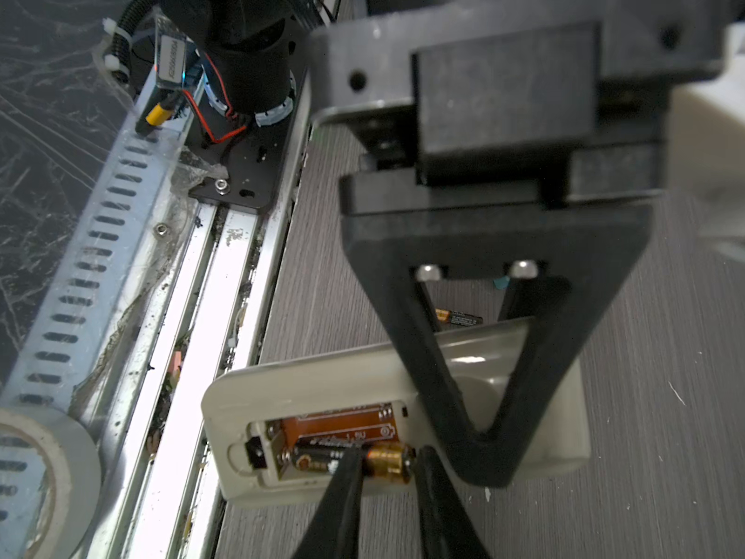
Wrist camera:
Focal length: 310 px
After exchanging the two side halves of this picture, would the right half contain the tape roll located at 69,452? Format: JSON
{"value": "yes"}
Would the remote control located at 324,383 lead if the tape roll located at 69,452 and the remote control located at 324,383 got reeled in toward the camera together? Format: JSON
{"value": "yes"}
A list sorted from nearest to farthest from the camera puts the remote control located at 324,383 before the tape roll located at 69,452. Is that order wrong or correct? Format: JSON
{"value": "correct"}
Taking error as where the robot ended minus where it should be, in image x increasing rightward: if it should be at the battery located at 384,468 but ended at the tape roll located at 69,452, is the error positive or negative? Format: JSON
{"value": "negative"}
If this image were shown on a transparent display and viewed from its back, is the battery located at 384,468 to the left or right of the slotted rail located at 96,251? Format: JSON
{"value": "left"}
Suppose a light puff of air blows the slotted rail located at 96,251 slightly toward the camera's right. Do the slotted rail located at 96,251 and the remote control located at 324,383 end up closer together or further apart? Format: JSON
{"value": "closer together"}
